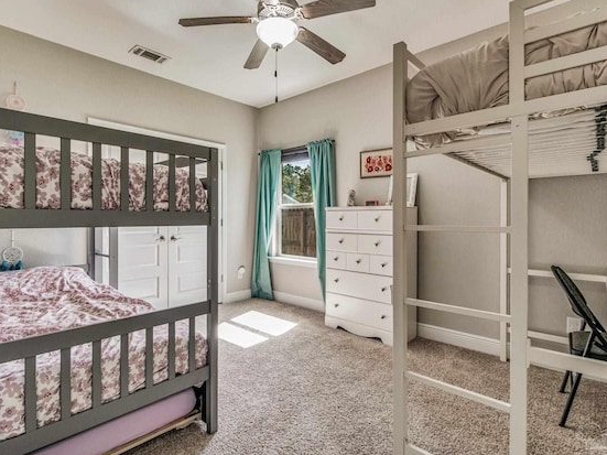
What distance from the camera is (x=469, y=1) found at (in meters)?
2.46

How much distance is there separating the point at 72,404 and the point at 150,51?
10.0ft

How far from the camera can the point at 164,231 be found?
3.79 metres

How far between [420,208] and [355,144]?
1041 millimetres

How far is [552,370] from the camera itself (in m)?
2.55

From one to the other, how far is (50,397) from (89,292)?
4.45 ft

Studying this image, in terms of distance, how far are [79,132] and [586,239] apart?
3.24 meters

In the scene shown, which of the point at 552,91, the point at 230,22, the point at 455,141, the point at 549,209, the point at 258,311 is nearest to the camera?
the point at 552,91

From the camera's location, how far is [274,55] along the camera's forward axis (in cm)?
317

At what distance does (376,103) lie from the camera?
3.54 metres

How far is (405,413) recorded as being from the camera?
1.50 meters

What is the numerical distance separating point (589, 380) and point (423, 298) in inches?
48.8

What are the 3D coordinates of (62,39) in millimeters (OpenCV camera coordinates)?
(-2179, -1698, 2815)

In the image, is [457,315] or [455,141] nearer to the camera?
[455,141]

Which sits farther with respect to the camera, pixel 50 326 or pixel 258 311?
pixel 258 311

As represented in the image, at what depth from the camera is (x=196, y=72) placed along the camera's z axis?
3527 millimetres

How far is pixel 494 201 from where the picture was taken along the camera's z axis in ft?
9.38

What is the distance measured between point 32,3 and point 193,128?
1859 millimetres

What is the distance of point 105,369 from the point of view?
138 cm

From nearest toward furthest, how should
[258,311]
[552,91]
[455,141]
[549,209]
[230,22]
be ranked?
[552,91], [455,141], [230,22], [549,209], [258,311]

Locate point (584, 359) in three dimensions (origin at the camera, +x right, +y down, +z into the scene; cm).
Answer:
(102, 48, 126)

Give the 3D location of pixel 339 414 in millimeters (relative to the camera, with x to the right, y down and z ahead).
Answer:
(206, 1092, 1932)

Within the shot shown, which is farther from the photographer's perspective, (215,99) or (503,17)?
(215,99)
